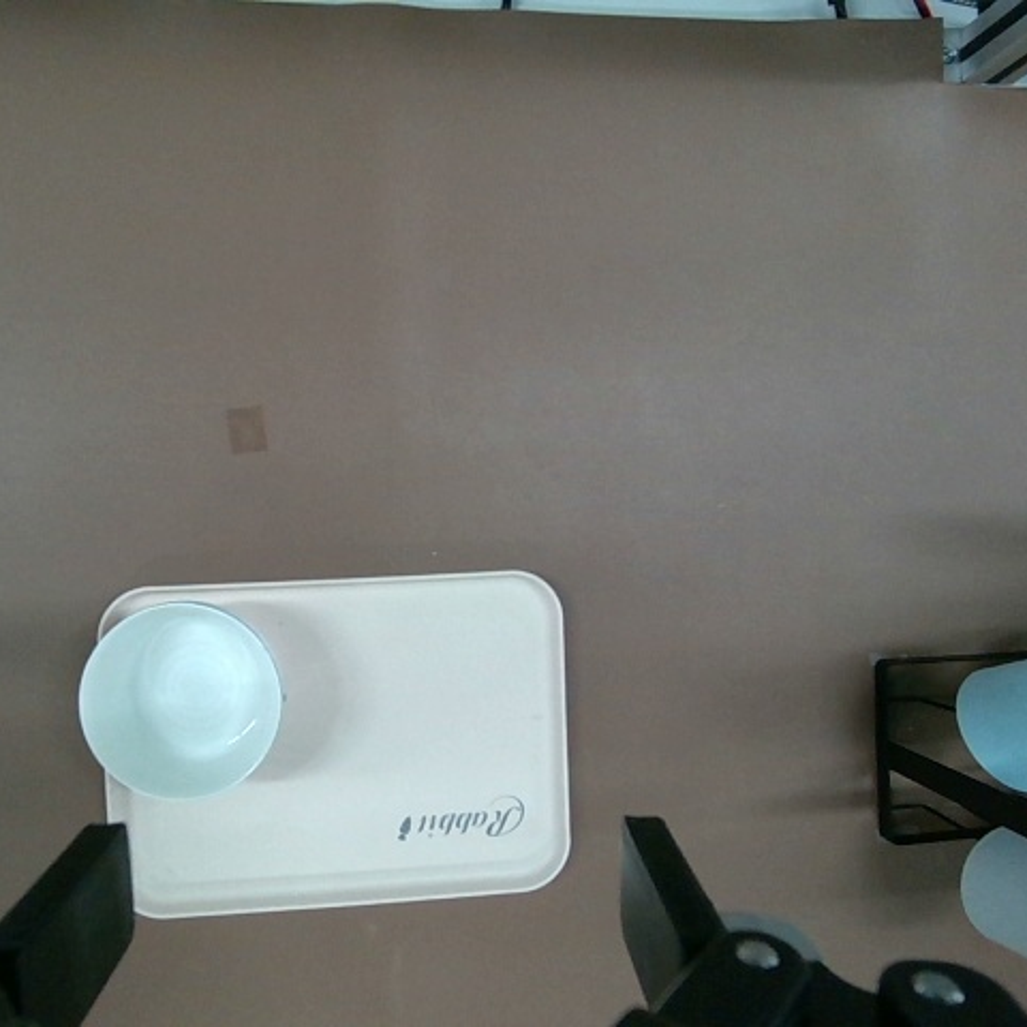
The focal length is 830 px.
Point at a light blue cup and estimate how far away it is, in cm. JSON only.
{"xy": [180, 694], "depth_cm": 53.4}
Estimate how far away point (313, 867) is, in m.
0.56
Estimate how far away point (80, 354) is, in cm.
54.1
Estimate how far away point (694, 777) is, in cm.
57.9
